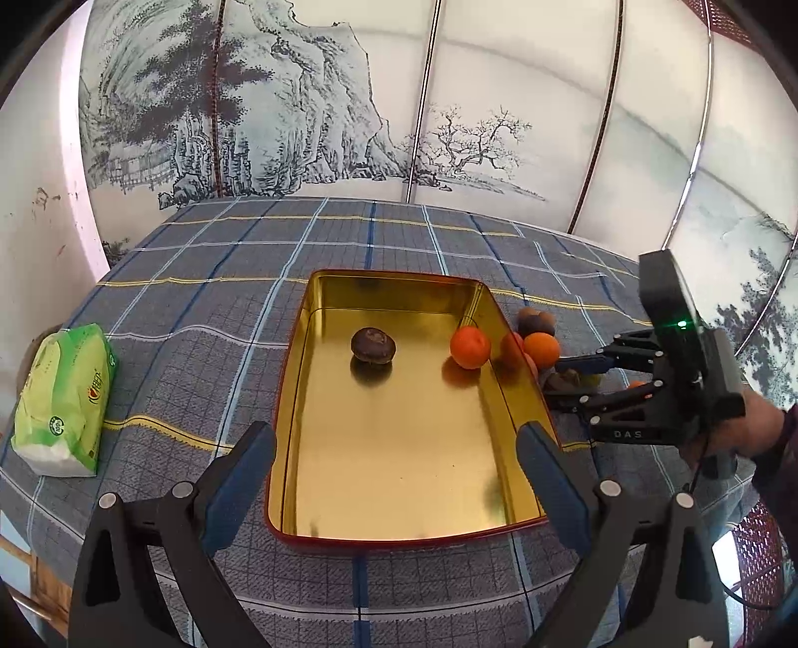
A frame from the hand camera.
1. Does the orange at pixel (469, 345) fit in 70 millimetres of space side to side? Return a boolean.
True
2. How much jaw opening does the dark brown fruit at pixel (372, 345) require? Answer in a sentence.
In reality, the dark brown fruit at pixel (372, 345) is 38 millimetres wide.
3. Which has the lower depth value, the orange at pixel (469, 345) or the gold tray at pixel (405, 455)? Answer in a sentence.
Of the two, the orange at pixel (469, 345) and the gold tray at pixel (405, 455), the one nearest the camera is the gold tray.
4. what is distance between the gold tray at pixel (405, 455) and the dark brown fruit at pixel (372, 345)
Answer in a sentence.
The Euclidean distance from the gold tray at pixel (405, 455) to the dark brown fruit at pixel (372, 345) measures 96 millimetres.
